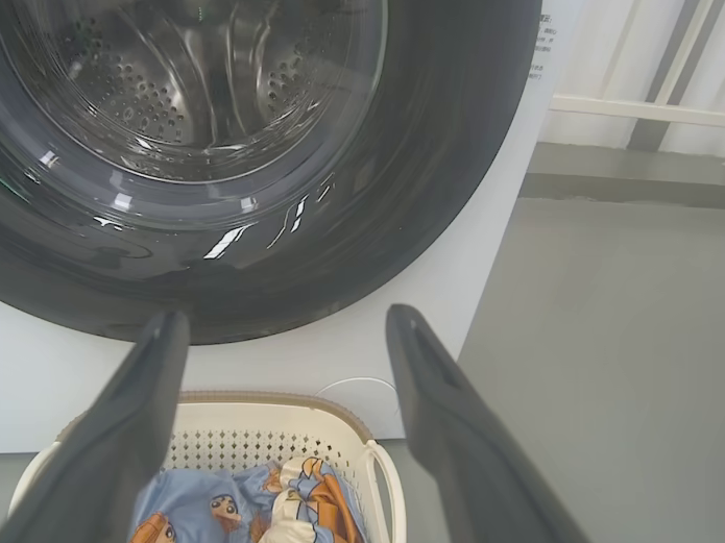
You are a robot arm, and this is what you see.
How far away does the spot at (241,492) sit from the point where this was shot?
approx. 51.1 cm

I'd like the distance from the camera to the spot at (16,22).
approx. 33.0 cm

Let me know the depth of the spot at (679,291).
approx. 113.2 cm

How far is the spot at (233,465) from where the picture was taken?
approx. 53.9 cm

The spot at (643,453) or the spot at (510,22): which one is farther away from the camera?
the spot at (643,453)

What's the distance between the spot at (68,35) and the spot at (241,492)?
approx. 44.2 cm

